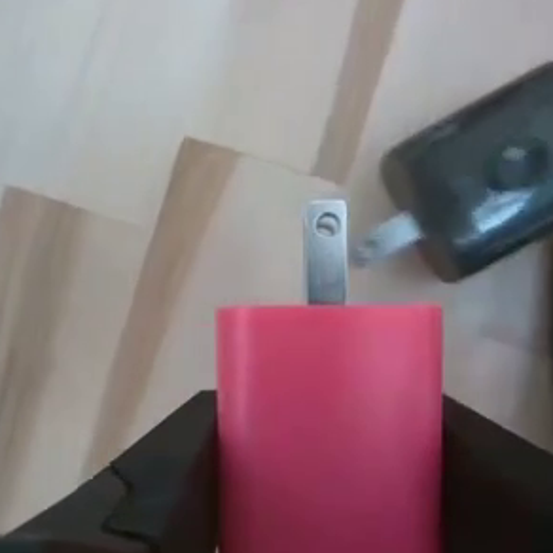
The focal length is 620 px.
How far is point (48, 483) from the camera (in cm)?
16.7
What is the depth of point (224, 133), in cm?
16.1
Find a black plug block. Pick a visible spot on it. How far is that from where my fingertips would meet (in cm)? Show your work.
Where the fingertips would meet: at (320, 413), depth ≈ 10.9 cm
Black plug block: at (493, 178), depth ≈ 12.2 cm
Forward = object depth - fingertip depth = 12.2 - 10.9 = 1.3 cm
Right of the fingertips ≈ 3.6 cm
Down from the fingertips ≈ -4.4 cm
Distance = √(forward² + right² + down²) = √(1.3² + 3.6² + (-4.4)²) = 5.8 cm
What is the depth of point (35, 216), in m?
0.167
